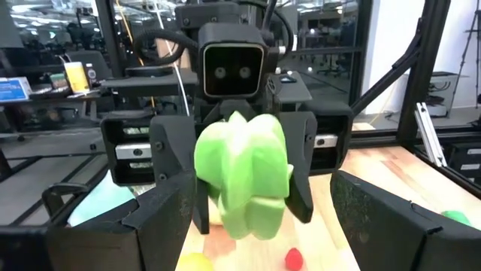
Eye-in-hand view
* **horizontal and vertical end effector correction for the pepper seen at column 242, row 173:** 1.0 cm to the left; 0.4 cm up
